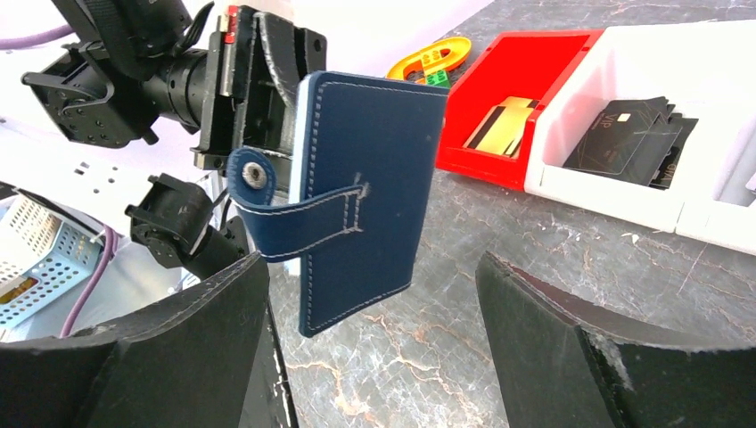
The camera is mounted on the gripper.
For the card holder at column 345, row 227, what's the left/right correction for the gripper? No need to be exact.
Left: 1 cm
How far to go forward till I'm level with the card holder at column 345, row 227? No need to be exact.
1 cm
